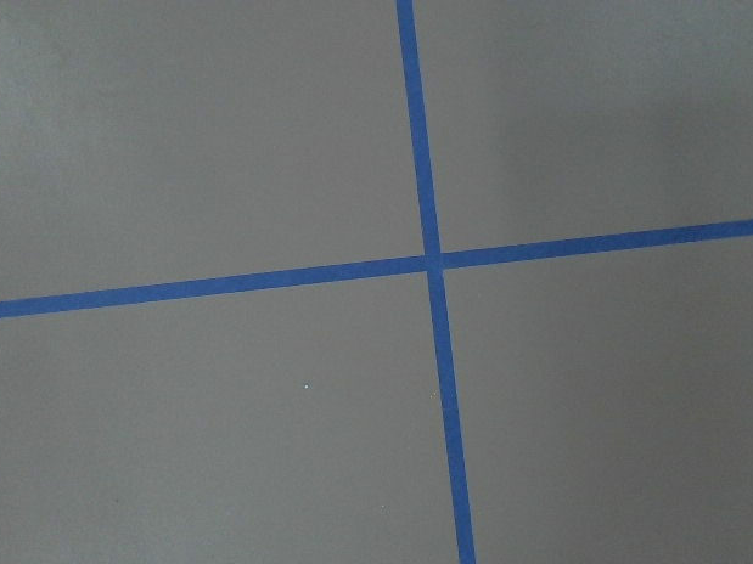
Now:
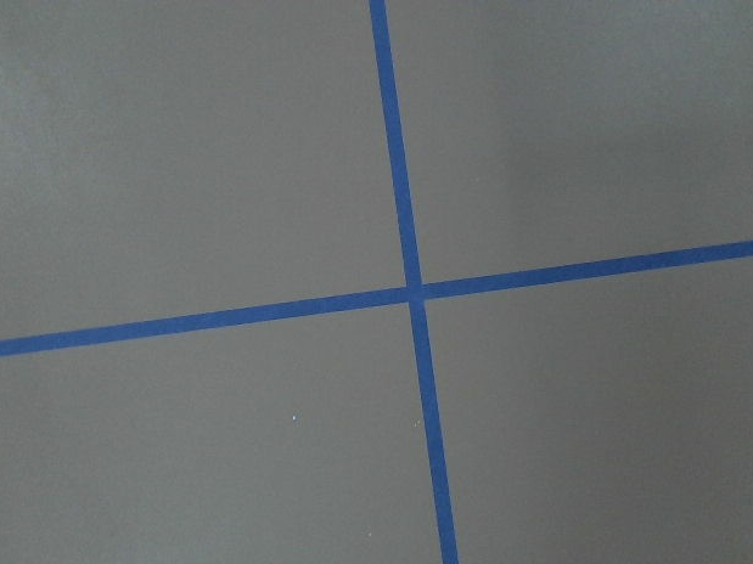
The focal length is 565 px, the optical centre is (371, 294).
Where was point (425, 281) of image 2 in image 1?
[443, 250]
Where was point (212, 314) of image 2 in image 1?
[223, 279]
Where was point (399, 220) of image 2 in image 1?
[418, 187]
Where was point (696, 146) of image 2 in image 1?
[721, 118]
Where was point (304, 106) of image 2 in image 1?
[322, 66]
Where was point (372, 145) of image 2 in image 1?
[392, 108]
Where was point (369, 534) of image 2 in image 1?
[381, 507]
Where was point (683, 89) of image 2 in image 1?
[709, 59]
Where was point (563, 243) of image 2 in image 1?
[585, 214]
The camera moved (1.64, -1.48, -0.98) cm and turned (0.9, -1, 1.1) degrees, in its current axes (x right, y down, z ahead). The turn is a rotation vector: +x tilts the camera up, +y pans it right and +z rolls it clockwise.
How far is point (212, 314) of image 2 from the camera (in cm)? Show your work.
Match in image 1: (223, 279)
Lens distortion: small
Corrected for the turn = (223, 279) rotated by (-0.9, 1, -1.1) degrees = (233, 291)
Shift in y = 291 - 314 = -23 px
Pixels from centre = 291 - 294 = -3 px
Depth = (focal length * move down - pixels from centre * move ahead) / shift = (565 * (-1.48) - (-3) * (-0.98)) / (-23) = (-836.2 - 2.94) / (-23) = -839.14 / (-23) = 36.5 cm
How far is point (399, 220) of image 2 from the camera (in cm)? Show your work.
Match in image 1: (418, 187)
Lens distortion: small
Corrected for the turn = (418, 187) rotated by (-0.9, 1, -1.1) degrees = (426, 195)
Shift in x = 426 - 399 = 27 px
Pixels from centre = 426 - 371 = 55 px
Depth = (focal length * move right - pixels from centre * move ahead) / shift = (565 * 1.64 - 55 * (-0.98)) / 27 = (926.6 - (-53.9)) / 27 = 980.5 / 27 = 36.3 cm
